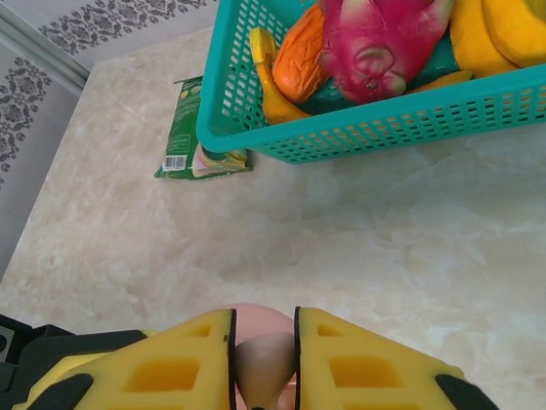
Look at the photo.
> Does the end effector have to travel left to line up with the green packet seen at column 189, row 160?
yes
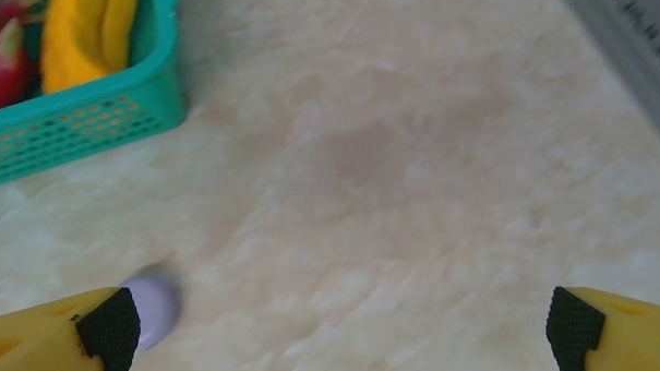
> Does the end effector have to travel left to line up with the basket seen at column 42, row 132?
yes
